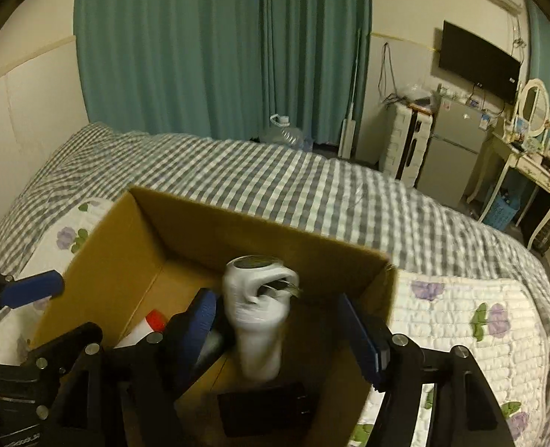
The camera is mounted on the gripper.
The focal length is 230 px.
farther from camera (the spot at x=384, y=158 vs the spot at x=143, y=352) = spot at x=384, y=158
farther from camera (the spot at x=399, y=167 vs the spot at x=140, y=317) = spot at x=399, y=167
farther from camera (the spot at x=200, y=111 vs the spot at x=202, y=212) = spot at x=200, y=111
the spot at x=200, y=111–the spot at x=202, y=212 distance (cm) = 144
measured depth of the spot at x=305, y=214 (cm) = 27
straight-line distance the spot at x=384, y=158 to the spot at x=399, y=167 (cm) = 13
